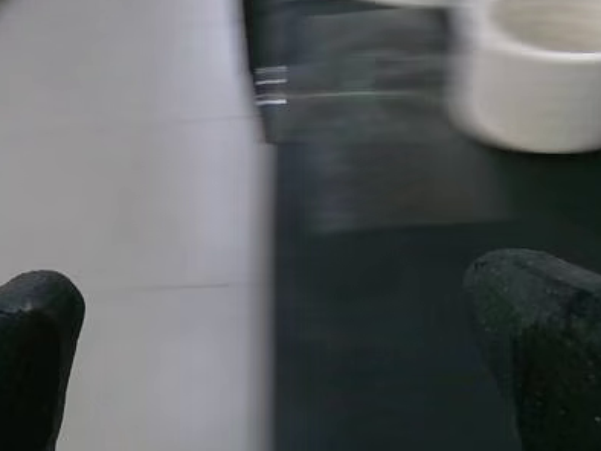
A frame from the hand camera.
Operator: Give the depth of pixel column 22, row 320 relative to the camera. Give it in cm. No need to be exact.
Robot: 8 centimetres
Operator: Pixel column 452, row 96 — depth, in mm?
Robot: 361 millimetres
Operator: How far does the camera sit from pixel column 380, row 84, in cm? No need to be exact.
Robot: 37 centimetres
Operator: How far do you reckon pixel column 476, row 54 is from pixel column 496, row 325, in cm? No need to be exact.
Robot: 24 centimetres
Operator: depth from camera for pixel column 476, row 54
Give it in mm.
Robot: 307 millimetres
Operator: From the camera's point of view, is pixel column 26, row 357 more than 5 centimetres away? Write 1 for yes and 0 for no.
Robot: 1
